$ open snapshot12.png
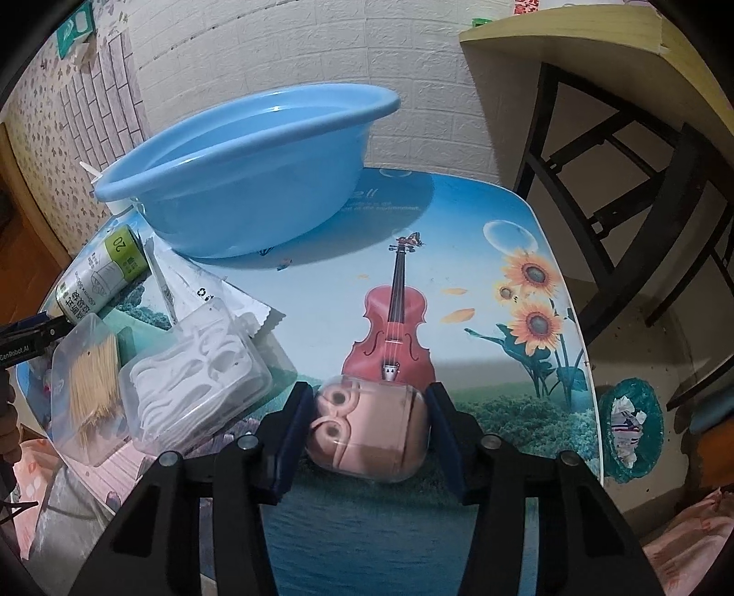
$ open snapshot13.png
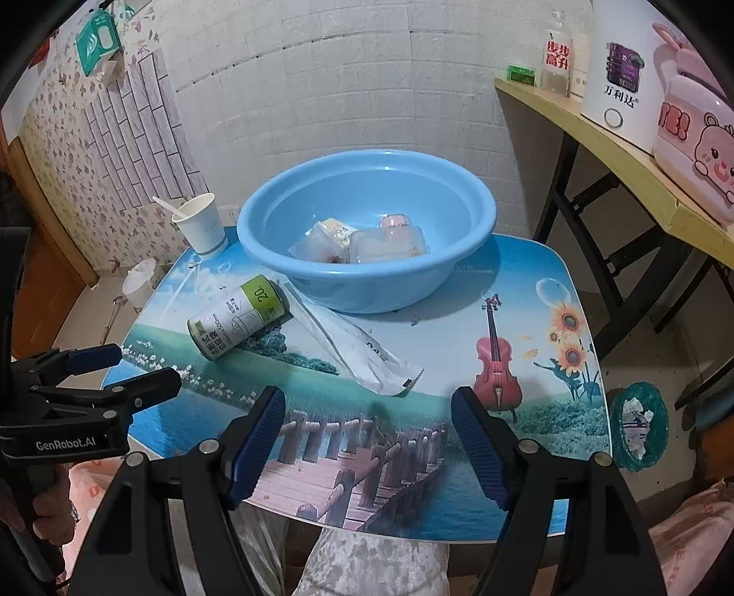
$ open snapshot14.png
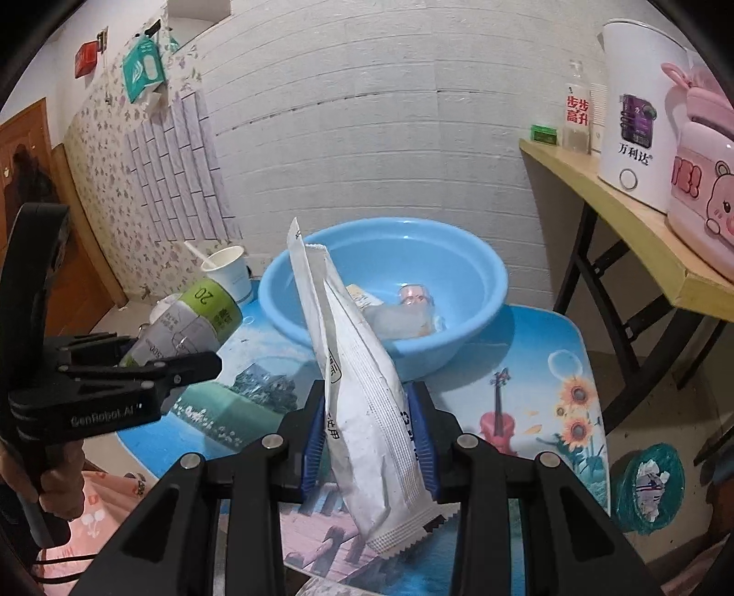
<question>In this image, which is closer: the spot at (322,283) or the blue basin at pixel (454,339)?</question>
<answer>It's the spot at (322,283).</answer>
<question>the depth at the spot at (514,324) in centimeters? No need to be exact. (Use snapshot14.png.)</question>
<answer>Depth: 33 cm.</answer>
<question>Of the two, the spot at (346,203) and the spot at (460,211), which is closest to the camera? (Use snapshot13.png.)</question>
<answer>I'd say the spot at (460,211).</answer>
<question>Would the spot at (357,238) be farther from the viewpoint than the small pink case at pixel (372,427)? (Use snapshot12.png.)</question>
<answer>yes</answer>
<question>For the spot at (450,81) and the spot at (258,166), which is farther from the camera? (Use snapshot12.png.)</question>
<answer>The spot at (450,81) is the farther one.</answer>
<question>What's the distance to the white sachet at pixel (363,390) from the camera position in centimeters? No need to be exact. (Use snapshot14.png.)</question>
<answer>Looks like 11 cm.</answer>
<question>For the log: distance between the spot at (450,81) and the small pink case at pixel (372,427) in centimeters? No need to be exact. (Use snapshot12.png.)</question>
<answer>Estimated: 66 cm.</answer>
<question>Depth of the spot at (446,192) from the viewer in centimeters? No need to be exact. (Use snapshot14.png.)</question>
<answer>It's 64 cm away.</answer>
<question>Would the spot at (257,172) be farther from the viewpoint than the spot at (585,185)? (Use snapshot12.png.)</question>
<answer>no</answer>
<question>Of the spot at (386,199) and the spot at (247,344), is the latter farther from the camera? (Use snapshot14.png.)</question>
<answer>no</answer>
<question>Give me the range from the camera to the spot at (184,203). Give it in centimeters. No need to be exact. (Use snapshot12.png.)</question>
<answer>12 cm, roughly.</answer>
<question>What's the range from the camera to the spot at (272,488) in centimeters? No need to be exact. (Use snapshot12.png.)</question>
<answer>That's 6 cm.</answer>
